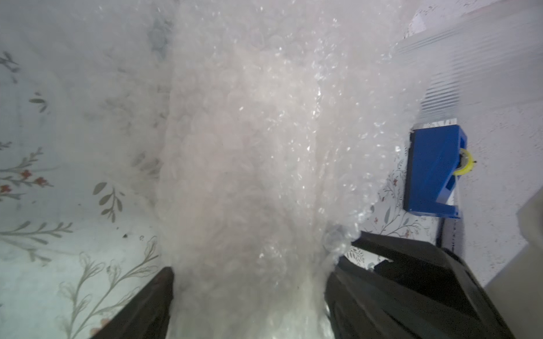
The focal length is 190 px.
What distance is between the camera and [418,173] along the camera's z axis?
1.219 ft

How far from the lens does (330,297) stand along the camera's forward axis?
96 mm

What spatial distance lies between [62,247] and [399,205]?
0.430 meters

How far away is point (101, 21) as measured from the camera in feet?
0.361

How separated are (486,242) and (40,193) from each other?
2.816 ft

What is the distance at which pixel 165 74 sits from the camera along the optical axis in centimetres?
13.1

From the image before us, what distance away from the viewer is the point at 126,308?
6.5 cm

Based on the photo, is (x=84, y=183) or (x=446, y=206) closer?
(x=84, y=183)

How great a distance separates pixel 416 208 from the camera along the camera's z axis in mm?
359

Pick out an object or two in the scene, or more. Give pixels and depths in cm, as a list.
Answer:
- worktop [37, 264]: 9.5 cm
- tape dispenser [431, 171]: 36.2 cm

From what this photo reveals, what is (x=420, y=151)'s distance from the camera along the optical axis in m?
0.379

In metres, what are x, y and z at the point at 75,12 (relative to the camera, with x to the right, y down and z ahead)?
(-0.114, -0.086, 0.103)

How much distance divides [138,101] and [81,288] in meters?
0.112

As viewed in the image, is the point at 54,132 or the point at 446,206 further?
the point at 446,206

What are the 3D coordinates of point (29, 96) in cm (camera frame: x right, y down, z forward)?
(-13.0, -3.7, 9.3)

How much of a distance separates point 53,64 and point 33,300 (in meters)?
0.122

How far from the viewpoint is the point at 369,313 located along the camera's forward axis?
68 mm

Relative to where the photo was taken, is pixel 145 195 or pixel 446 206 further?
pixel 446 206
